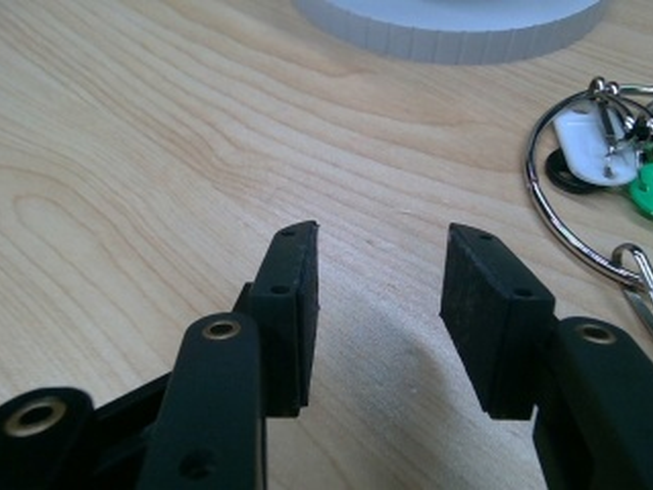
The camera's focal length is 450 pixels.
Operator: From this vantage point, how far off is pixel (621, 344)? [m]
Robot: 0.063 metres.
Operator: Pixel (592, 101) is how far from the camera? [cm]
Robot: 16.3 centimetres.
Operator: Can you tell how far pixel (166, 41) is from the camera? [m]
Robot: 0.206 metres.
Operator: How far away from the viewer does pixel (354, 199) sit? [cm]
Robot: 14.9 centimetres.
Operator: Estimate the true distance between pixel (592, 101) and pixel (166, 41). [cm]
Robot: 18.4 centimetres.
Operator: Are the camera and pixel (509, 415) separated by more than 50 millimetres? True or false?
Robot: True.
